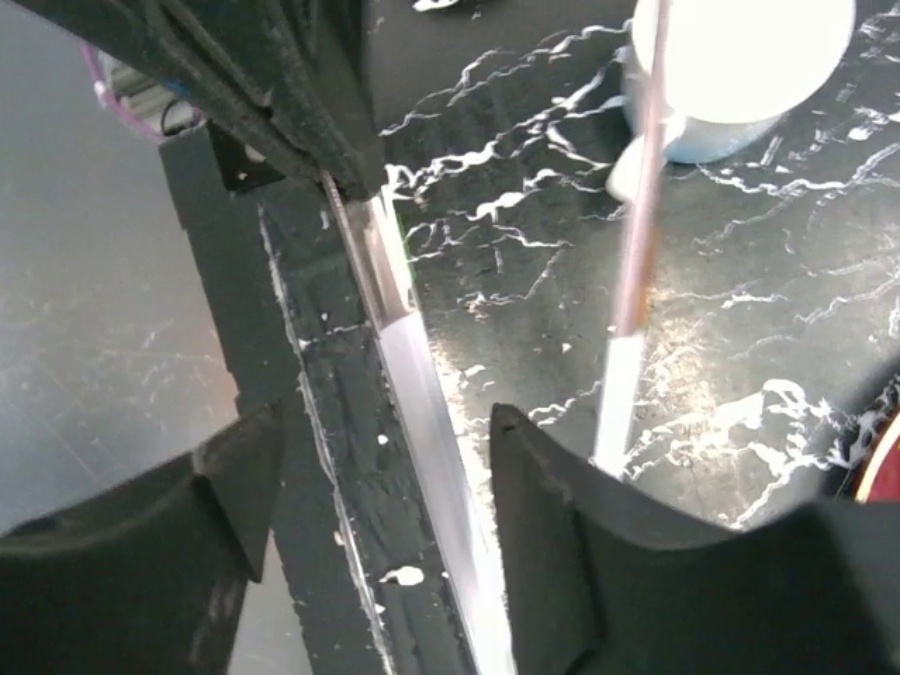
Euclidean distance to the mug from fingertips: 10 in
